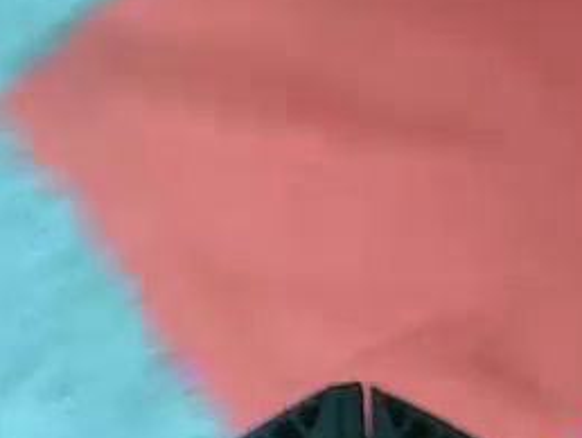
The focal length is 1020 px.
Input: Where along the depth axis is pixel [474, 179], counting from the camera? No need to be exact.
Output: approx. 9 inches
Input: what depth is pixel [292, 360] at
No need to be exact.
Output: approx. 10 inches
Input: Is pixel [495, 378] less than 18 inches out from the lens? Write 1 for yes and 0 for no.
Output: 1
Input: Quick one: depth of pixel [271, 342]? No need to be exact.
Output: approx. 10 inches
Input: Compute the norm of the vector from pixel [289, 305] to pixel [495, 378]. No need to be exact.
Output: approx. 2 inches
Input: Pixel [474, 281] is how far from the camera? No need to be exact.
Output: approx. 9 inches
Input: depth from camera for pixel [289, 305]
No need to be exact.
Output: approx. 10 inches
